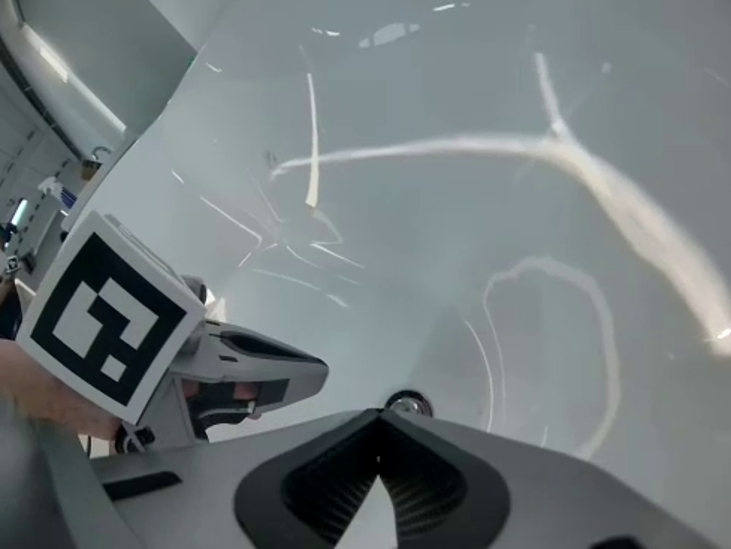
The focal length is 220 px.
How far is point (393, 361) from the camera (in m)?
0.292
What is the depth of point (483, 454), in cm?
6.6
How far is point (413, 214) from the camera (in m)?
0.231
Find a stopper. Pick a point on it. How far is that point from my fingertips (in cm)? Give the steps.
Where the fingertips would meet: at (363, 409), depth ~ 10.7 cm
Stopper: at (408, 404), depth ~ 26.8 cm
Forward = object depth - fingertip depth = 26.8 - 10.7 = 16.1 cm
Right of the fingertips ~ 4.7 cm
Down from the fingertips ~ 7.4 cm
Total distance = sqrt(forward**2 + right**2 + down**2) = sqrt(16.1**2 + 4.7**2 + 7.4**2) = 18.3 cm
